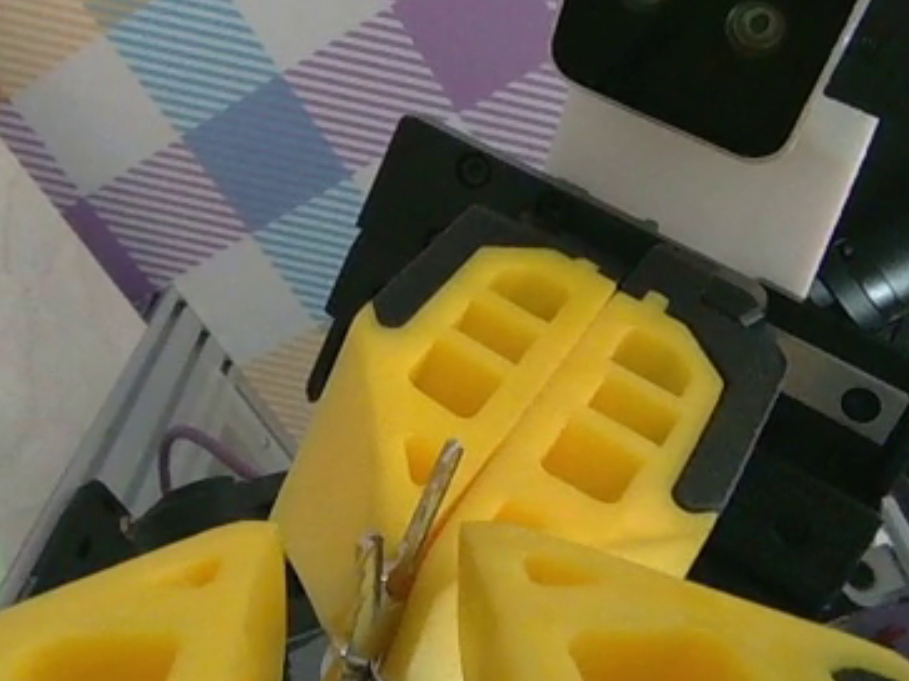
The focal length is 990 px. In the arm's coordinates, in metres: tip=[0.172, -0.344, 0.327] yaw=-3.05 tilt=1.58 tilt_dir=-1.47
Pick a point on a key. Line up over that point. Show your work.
Key: at (384, 624)
Going straight down, the gripper lands: left of the image
Gap right in the image ≈ 0.009 m
Gap up in the image ≈ 0.003 m
Image right, in the arm's axes = (cos(yaw), sin(yaw)) = (cos(-3.05), sin(-3.05)) = (-0.996, -0.091)
Image up, in the arm's axes = (-sin(yaw), cos(yaw)) = (0.091, -0.996)
Move = gap right * image right + gap up * image up = 0.009 * (-0.996, -0.091) + 0.003 * (0.091, -0.996) = (-0.009, -0.004) m
New position = tip + move = (0.172, -0.344) + (-0.009, -0.004) = (0.163, -0.348) m
Distance to move = sqrt((-0.009)^2 + (-0.004)^2) = 0.010 m
Lined up before the move (within 0.02 m)? 0.010 < 0.02, so yes
